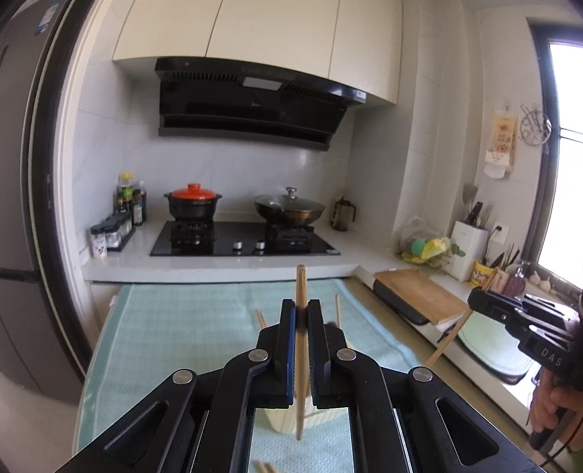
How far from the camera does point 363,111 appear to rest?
1.24 meters

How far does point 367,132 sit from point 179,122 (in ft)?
3.18

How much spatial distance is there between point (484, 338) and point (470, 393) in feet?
0.56

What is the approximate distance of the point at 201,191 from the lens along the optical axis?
3.068ft

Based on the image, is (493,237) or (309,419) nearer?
(309,419)

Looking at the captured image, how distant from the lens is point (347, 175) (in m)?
1.41

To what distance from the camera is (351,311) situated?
2.362 feet

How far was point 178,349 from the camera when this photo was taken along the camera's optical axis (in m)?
0.47

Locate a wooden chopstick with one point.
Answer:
(300, 362)

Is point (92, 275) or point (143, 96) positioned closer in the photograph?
point (92, 275)

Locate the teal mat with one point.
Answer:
(173,338)

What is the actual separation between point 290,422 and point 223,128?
3.725 ft

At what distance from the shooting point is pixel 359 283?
35.90 inches

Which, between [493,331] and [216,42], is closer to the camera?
[493,331]

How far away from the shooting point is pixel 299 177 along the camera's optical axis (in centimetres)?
135.1

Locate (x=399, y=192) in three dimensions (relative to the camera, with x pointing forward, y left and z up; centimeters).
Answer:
(101.5, -48.4, 20.2)

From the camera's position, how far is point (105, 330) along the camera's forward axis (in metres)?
0.45

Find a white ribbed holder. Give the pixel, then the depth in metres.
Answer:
(321, 418), 0.332 metres

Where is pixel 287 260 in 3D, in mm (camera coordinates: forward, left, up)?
(890, 14, -88)

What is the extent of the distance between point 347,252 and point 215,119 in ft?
2.79
